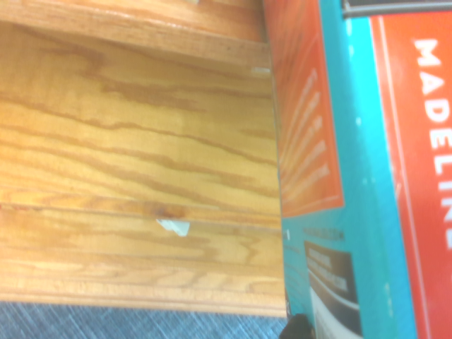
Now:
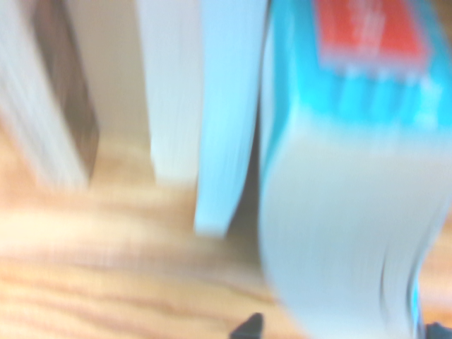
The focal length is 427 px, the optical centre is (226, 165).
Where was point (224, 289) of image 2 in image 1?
[219, 147]
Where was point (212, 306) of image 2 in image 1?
[208, 160]
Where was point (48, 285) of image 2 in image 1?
[60, 135]
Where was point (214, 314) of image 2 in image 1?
[209, 166]
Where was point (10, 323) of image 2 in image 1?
[28, 163]
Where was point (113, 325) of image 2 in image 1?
[120, 170]
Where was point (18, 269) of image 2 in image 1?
[32, 120]
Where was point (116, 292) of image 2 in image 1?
[122, 143]
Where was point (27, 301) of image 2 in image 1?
[42, 146]
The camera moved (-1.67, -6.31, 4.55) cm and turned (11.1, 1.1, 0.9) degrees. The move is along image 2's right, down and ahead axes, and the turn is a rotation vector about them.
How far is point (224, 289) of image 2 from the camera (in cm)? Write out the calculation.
Match in image 1: (219, 147)
Lens distortion: small
Without the rotation = (219, 147) rotated by (-11.1, -1.1, -0.9) degrees = (211, 230)
Disparity in y = 230 − 289 = -59 px
Pixels from centre = 230 − 165 = 65 px
Depth = (focal length × move down − pixels from centre × move ahead) ÷ disparity = (427 × (-6.31) − 65 × 4.55) ÷ (-59) = (-2694.37 − 295.75) ÷ (-59) = -2990.12 ÷ (-59) = 50.7 cm
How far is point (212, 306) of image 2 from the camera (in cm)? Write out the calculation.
Match in image 1: (208, 160)
Lens distortion: small
Without the rotation = (208, 160) rotated by (-11.1, -1.1, -0.9) degrees = (200, 244)
Disparity in y = 244 − 306 = -62 px
Pixels from centre = 244 − 165 = 79 px
Depth = (focal length × move down − pixels from centre × move ahead) ÷ disparity = (427 × (-6.31) − 79 × 4.55) ÷ (-62) = (-2694.37 − 359.45) ÷ (-62) = -3053.82 ÷ (-62) = 49.3 cm
